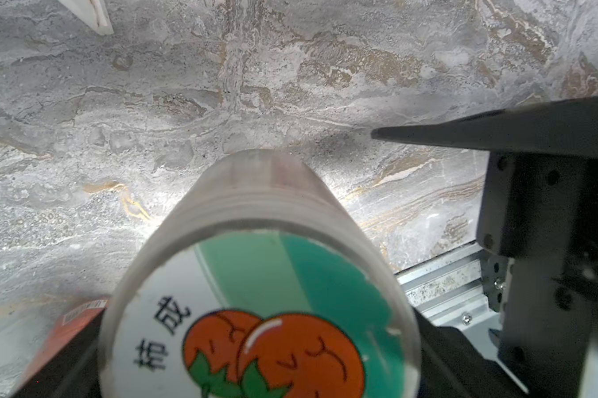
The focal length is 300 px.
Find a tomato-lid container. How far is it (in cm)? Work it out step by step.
Pixel: (261, 332)
Edges: (113, 294), (402, 292)
Size in pixels = sqrt((402 - 113)^2 + (294 - 292)^2) = 289 px
Physical size ≈ 6.3 cm
Distance = focal length * physical size / size in pixels = 300 * 6.3 / 289 = 6.5 cm
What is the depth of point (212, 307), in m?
0.06
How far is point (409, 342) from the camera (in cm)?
6.5
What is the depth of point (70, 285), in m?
0.24
